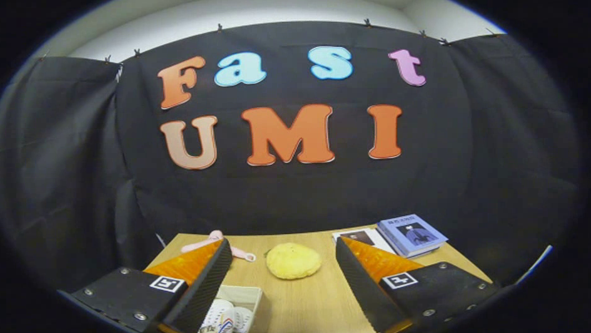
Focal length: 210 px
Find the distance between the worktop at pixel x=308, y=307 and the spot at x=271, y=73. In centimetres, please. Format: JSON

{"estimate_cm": 94.7}

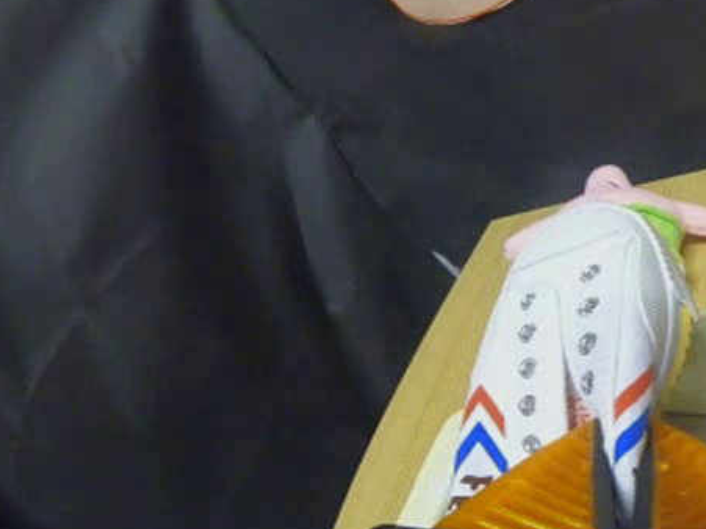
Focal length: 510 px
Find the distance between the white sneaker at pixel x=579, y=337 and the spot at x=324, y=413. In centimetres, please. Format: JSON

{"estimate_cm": 95.3}

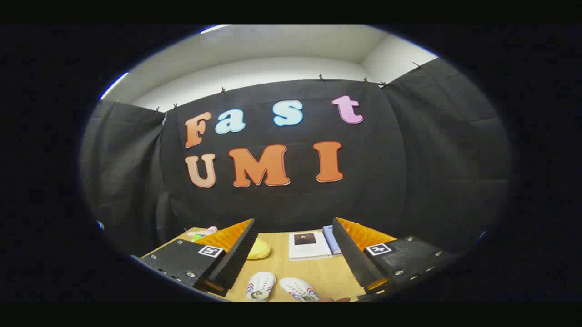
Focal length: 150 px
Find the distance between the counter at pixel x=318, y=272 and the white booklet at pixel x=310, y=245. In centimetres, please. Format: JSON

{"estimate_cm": 20.5}

